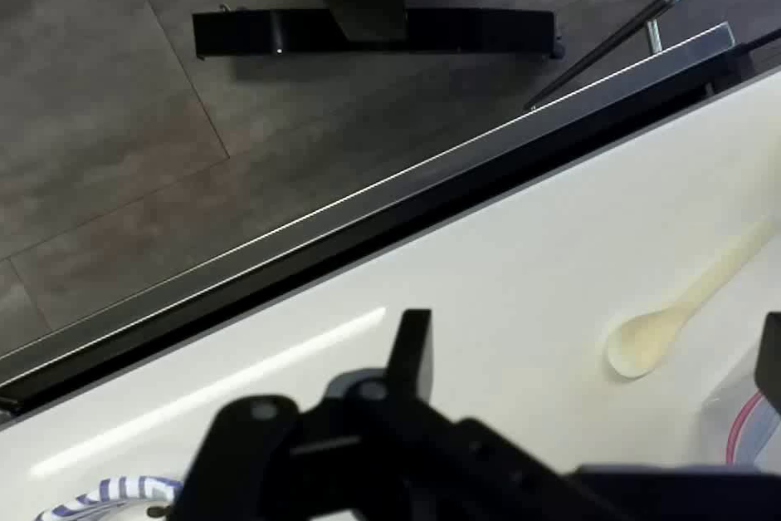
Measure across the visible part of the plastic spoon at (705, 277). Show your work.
True span ~ 13.5 cm
Endpoints: (614, 369), (762, 221)
Span in the image = sqrt((762 - 614)**2 + (369 - 221)**2) = 209 px
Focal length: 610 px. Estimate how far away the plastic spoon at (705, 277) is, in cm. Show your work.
Distance = focal length * true span / span in the image = 610 * 13.5 / 209 = 39.4 cm
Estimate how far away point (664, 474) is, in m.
0.10
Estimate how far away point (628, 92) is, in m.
0.41
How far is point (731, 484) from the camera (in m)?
0.09
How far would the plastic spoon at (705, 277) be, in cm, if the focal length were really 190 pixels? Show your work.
Distance = focal length * true span / span in the image = 190 * 13.5 / 209 = 12.3 cm
